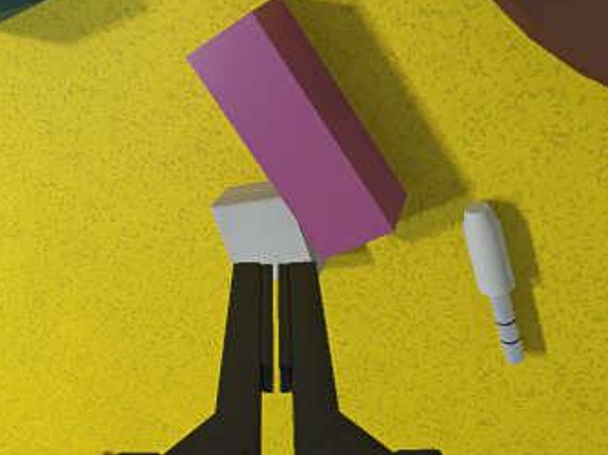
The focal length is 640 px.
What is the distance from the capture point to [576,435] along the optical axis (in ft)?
0.800

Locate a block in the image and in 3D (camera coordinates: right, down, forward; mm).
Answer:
[301, 130], at (-1, -29, 187)

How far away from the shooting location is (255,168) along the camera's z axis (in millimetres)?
227

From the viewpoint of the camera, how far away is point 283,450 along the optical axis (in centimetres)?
29.9

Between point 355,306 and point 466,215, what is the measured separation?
62mm

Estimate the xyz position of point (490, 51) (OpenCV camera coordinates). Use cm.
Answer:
(5.3, -5.0, 18.3)

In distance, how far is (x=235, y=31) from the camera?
0.177m

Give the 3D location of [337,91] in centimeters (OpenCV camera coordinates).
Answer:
(1.1, -4.3, 20.0)

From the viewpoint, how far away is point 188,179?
239 millimetres

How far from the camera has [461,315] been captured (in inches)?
9.16

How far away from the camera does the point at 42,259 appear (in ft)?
0.939

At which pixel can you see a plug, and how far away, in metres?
(494, 273), 0.207 metres

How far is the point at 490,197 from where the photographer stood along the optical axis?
206 mm
